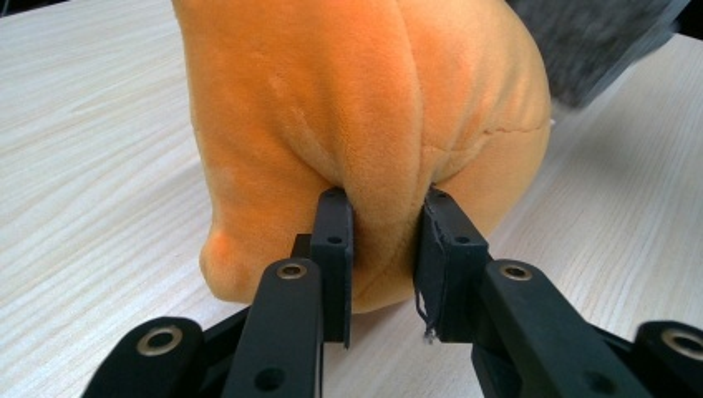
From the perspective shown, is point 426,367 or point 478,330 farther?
point 426,367

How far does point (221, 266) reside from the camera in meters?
0.104

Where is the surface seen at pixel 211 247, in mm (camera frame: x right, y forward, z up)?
(-42, 107, -15)

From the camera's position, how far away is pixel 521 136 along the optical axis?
0.332 ft

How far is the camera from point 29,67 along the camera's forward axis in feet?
0.830

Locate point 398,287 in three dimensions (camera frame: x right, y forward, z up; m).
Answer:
(0.014, 0.104, -0.026)

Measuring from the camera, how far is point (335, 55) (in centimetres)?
8.1

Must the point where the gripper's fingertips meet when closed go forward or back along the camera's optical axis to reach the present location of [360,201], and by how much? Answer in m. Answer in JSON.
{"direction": "back", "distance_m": 0.025}

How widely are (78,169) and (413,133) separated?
7.60 inches

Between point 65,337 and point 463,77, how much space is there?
0.168 m

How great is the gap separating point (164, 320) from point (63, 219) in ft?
0.495

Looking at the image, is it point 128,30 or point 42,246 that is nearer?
point 42,246

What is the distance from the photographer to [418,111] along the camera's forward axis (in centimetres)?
8.2

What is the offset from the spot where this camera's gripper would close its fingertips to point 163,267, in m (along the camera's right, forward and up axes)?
(-0.091, 0.042, -0.022)

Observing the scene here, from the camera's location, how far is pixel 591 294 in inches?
6.09

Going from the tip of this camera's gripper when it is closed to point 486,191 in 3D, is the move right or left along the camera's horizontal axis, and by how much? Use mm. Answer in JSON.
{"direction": "right", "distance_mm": 32}

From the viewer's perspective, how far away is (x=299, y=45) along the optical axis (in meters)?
0.084

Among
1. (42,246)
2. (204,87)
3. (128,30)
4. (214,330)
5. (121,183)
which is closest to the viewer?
(214,330)

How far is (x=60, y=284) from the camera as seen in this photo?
148 millimetres

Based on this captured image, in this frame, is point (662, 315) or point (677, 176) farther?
point (677, 176)

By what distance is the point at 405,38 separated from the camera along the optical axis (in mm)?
80

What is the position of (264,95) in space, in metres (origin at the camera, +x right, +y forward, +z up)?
(-0.021, 0.086, 0.025)

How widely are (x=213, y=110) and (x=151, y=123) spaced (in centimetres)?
15.6

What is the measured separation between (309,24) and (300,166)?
0.035 meters

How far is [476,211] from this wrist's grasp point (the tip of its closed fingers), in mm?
31

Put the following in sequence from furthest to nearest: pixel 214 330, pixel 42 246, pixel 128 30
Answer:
pixel 128 30 > pixel 42 246 > pixel 214 330

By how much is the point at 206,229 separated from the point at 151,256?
25 millimetres
